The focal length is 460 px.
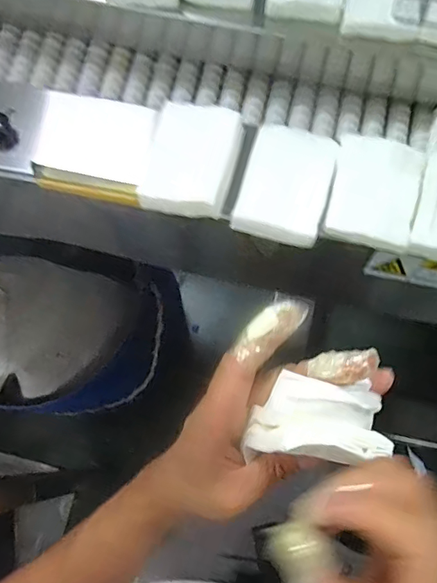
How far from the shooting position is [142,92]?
557 millimetres

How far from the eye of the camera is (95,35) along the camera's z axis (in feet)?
1.91

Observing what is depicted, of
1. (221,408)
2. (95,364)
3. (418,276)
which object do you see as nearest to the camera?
(221,408)

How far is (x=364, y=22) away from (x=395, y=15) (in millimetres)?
29

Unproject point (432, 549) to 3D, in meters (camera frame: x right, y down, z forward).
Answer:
(0.101, 0.121, 0.199)

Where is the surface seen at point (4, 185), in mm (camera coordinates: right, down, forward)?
(-344, -164, 783)

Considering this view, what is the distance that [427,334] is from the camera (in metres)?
1.31

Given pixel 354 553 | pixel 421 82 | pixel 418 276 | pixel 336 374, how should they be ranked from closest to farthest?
pixel 354 553
pixel 336 374
pixel 418 276
pixel 421 82

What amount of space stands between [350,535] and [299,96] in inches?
18.91

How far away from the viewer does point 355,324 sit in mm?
1427

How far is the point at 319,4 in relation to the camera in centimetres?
48.4

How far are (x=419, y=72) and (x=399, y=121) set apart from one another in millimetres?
66

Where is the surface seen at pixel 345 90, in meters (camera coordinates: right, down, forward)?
(0.145, -0.223, 0.557)

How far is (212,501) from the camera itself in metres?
0.28

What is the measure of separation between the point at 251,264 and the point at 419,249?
2.213ft

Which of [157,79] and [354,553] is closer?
[354,553]

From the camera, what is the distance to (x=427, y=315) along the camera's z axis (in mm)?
1405

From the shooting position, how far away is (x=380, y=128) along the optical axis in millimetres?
533

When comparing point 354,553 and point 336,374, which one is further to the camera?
point 336,374

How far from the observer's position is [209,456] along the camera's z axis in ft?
0.93

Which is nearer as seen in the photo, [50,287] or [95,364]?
[50,287]

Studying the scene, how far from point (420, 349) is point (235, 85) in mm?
1036

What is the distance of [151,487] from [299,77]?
47.4cm
